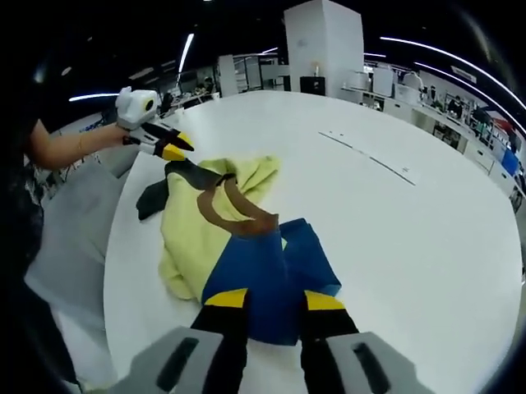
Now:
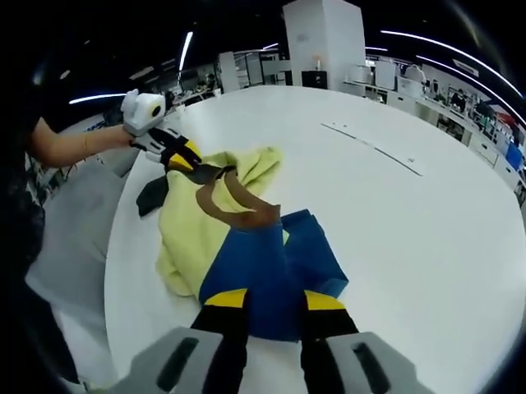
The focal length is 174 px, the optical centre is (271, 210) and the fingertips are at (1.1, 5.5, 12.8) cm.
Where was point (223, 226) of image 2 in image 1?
[224, 234]
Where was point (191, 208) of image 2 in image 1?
[193, 215]
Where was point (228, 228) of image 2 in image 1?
[229, 235]
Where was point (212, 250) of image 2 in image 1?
[214, 256]
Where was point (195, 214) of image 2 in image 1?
[196, 221]
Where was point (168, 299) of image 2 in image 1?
[169, 301]
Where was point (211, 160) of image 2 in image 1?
[211, 166]
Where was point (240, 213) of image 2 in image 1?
[240, 221]
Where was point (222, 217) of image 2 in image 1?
[223, 224]
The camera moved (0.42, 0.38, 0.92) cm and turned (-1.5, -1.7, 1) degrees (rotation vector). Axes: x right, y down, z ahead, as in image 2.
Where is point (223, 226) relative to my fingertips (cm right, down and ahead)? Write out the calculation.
Same point in image 1: (224, 234)
Lens distortion: small
Without the rotation = (224, 234) rotated by (1.5, 1.7, -1) degrees = (230, 230)
Shift in x = 230 - 223 = 7 px, too small to triangulate
Depth: about 15.9 cm
Right of the camera: about -4.6 cm
Down from the camera: about 1.6 cm
Offset = (right, down, depth) - fingertips = (-4.6, 1.6, 15.9) - (1.1, 5.5, 12.8) = (-5.7, -3.9, 3.1) cm
If I closed now, would that point be between the fingertips? no
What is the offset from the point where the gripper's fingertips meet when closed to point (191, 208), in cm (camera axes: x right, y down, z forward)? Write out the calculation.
Same point in image 1: (193, 215)
Lens distortion: small
Without the rotation = (193, 215) rotated by (1.5, 1.7, -1) degrees = (199, 212)
Shift in x = 199 - 191 = 8 px, too small to triangulate
Depth: about 17.5 cm
Right of the camera: about -8.7 cm
Down from the camera: about -0.2 cm
Offset = (right, down, depth) - fingertips = (-8.7, -0.2, 17.5) - (1.1, 5.5, 12.8) = (-9.8, -5.7, 4.7) cm
If I closed now, would that point be between the fingertips? no
